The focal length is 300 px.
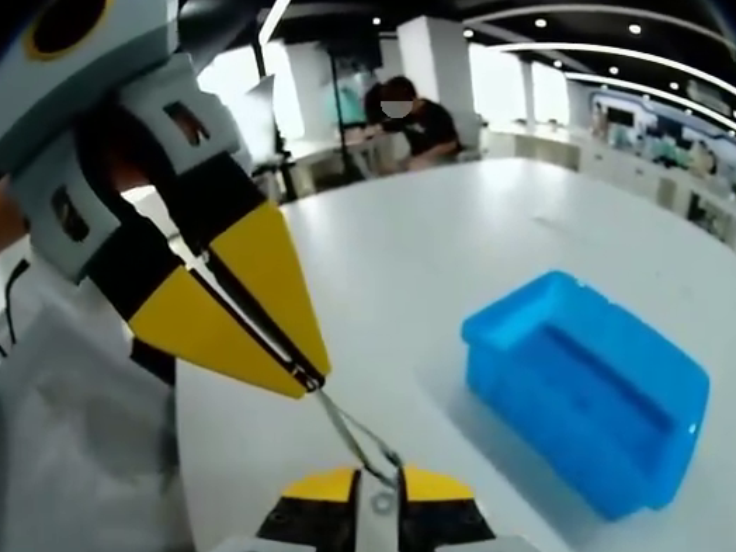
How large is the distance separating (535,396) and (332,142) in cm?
240.4

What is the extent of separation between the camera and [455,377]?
20.8cm

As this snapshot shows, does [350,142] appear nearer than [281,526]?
No

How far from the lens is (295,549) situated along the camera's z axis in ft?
0.139

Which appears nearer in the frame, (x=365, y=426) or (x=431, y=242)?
(x=365, y=426)

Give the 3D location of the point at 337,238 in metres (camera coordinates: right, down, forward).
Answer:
(-0.047, -0.060, 0.467)

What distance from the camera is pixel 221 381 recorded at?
0.238 meters

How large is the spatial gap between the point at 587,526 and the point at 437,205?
52.7cm

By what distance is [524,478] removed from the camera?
0.130m

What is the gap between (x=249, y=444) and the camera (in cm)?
17.9

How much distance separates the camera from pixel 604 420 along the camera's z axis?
0.142 m

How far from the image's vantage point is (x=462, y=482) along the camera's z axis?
13.7 centimetres

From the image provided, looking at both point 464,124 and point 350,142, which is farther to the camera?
point 350,142

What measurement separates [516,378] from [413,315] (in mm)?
140

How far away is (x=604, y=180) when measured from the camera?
5.689ft

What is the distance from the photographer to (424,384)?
208 millimetres

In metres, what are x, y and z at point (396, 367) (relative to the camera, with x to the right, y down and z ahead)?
(0.023, 0.072, 0.226)

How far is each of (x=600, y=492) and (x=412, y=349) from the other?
183 millimetres

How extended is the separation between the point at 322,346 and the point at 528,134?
10.886 feet

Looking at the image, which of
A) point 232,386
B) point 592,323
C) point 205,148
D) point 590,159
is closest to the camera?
point 205,148

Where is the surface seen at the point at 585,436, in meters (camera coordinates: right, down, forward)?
(0.111, 0.076, 0.104)

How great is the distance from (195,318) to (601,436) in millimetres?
170

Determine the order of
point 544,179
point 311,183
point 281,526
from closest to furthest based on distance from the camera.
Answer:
point 281,526 < point 544,179 < point 311,183
